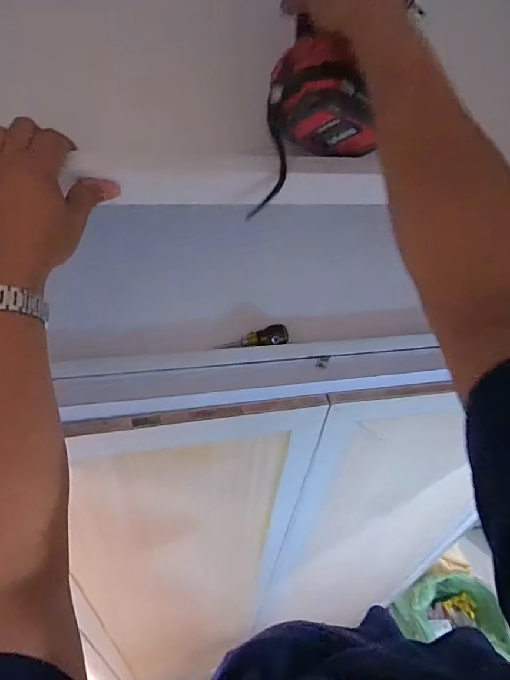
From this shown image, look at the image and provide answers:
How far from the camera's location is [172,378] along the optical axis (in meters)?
0.587

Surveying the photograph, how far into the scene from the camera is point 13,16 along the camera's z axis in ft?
1.461

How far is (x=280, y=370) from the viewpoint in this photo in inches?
23.90

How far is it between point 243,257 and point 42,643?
1.491 ft

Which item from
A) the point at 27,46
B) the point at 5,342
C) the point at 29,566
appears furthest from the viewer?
the point at 27,46

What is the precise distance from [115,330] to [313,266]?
27.6cm

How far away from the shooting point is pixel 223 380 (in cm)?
60.4

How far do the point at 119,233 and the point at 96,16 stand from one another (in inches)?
9.36

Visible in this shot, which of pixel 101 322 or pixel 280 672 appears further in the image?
pixel 101 322

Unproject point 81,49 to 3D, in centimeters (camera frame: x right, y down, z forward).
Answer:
(-20.0, -33.5, 48.2)

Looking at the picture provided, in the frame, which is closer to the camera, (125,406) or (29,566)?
(29,566)

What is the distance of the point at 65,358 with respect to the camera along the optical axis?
0.521 metres

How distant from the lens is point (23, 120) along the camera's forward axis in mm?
346

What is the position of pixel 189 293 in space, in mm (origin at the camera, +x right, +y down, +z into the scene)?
(-92, -65, 587)

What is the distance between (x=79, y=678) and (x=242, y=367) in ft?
1.334

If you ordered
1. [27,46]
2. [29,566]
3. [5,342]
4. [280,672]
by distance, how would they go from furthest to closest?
1. [27,46]
2. [280,672]
3. [5,342]
4. [29,566]

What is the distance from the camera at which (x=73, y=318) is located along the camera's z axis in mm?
526

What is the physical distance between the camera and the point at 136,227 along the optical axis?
54.4 cm

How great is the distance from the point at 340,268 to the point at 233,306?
6.26 inches

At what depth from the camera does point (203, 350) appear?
600 millimetres

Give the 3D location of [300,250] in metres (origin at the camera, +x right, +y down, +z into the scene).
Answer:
(0.059, -0.117, 0.549)

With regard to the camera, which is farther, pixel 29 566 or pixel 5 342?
pixel 5 342

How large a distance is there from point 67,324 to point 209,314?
0.611 ft
